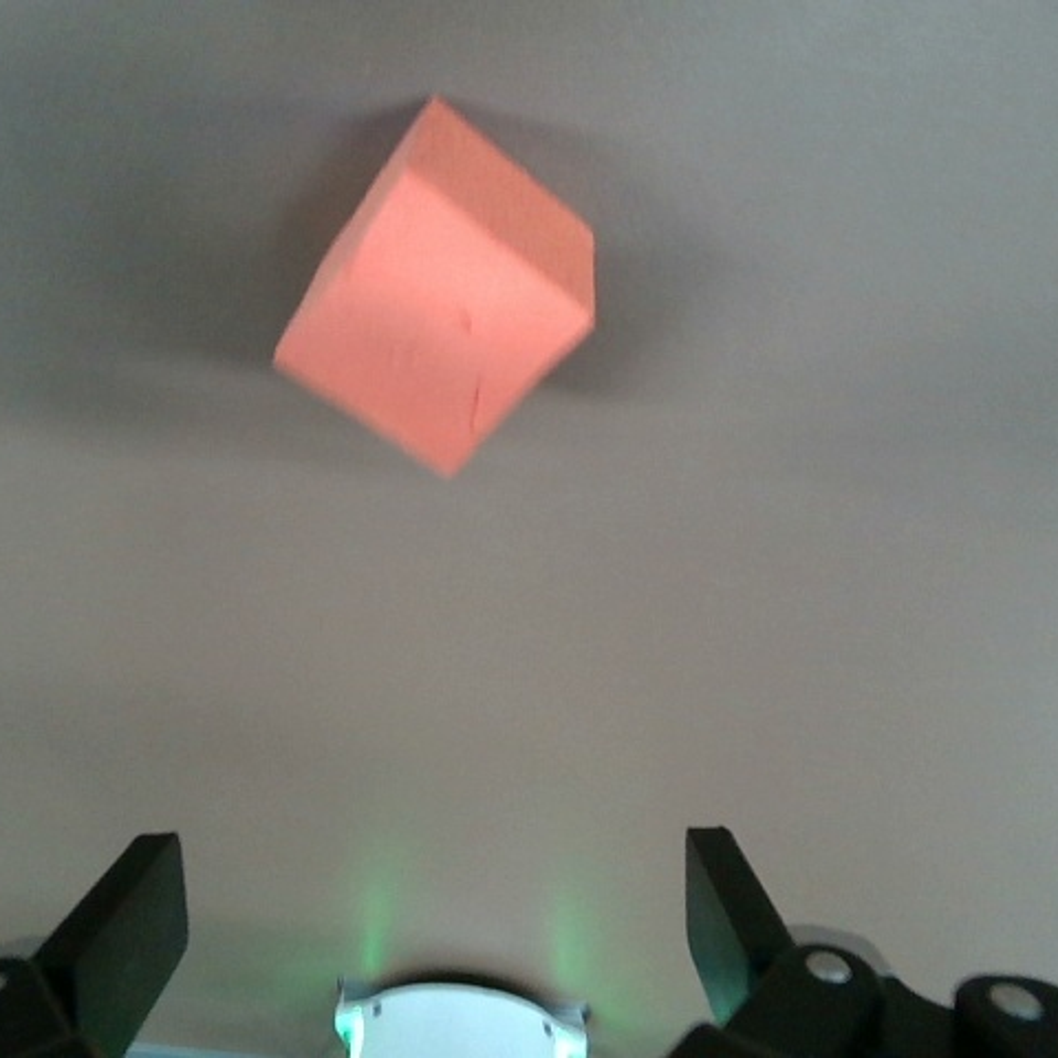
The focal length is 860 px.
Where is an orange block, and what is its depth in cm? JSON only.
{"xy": [450, 296], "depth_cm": 21.3}
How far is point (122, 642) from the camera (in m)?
0.402
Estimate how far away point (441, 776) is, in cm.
44.9
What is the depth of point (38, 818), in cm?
51.6
